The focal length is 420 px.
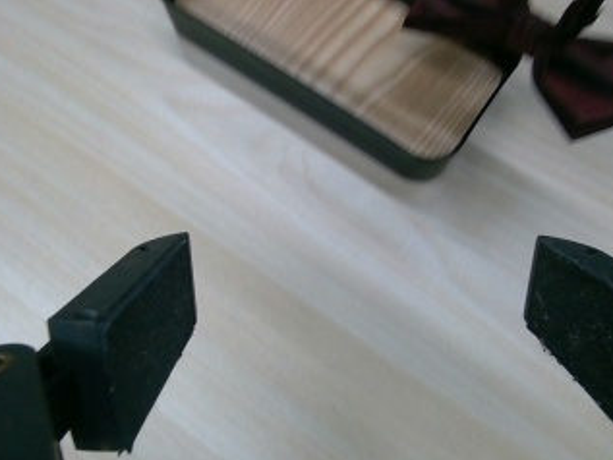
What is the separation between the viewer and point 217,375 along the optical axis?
206 mm

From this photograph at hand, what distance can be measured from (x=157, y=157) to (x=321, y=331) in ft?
0.441

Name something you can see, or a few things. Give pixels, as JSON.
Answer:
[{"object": "bow tie", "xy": [583, 72]}]

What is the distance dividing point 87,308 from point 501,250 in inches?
8.20

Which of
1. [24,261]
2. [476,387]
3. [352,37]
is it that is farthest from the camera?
[352,37]

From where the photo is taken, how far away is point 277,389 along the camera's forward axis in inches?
7.99

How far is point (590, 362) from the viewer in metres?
0.076

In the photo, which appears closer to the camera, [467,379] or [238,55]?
[467,379]

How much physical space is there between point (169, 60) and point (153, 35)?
2.3 cm

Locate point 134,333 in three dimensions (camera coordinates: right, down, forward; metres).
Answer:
(-0.029, 0.017, 0.071)

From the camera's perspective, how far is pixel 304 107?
24.2cm

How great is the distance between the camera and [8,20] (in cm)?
27.5

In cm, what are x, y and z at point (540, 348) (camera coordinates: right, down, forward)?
(11.8, 6.0, 20.5)

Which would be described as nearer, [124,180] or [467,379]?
[467,379]

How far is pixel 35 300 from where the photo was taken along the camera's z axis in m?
0.219

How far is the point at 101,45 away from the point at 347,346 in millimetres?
237

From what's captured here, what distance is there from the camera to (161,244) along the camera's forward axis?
0.089m

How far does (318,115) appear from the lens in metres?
0.240
